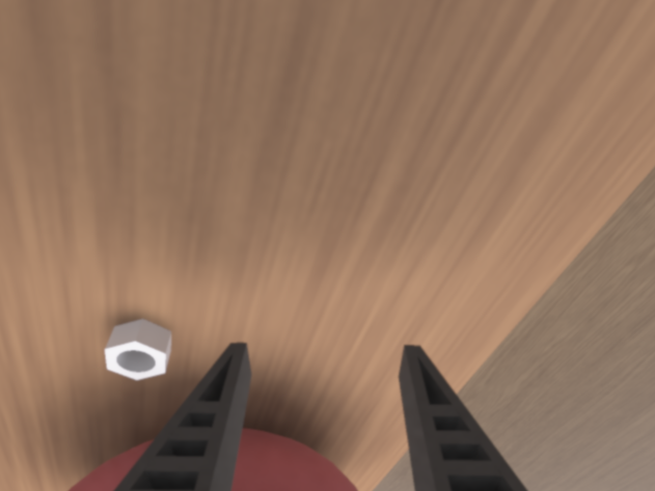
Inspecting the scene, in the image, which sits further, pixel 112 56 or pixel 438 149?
pixel 438 149

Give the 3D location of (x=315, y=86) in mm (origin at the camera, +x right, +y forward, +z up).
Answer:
(-3, 97, 39)

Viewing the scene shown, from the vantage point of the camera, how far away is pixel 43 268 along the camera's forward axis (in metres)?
0.123

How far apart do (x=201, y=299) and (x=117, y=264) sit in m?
0.029

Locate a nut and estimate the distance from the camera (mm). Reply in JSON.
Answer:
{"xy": [139, 339], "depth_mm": 134}

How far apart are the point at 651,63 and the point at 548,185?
38mm

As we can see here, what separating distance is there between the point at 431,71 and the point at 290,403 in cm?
15.1

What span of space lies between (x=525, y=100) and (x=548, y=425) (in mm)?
2086

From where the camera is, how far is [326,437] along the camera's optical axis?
0.680ft

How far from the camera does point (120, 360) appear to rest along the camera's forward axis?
0.141 m

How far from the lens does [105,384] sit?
0.162m

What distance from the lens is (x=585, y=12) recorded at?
0.302ft

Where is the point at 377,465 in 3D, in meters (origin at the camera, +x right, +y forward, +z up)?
(0.030, 0.235, -0.130)

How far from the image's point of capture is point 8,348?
5.65 inches

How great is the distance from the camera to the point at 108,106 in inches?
3.74

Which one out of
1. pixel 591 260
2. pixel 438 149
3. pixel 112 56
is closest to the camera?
pixel 112 56

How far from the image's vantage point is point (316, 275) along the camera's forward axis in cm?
13.5

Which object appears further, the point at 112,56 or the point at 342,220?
the point at 342,220
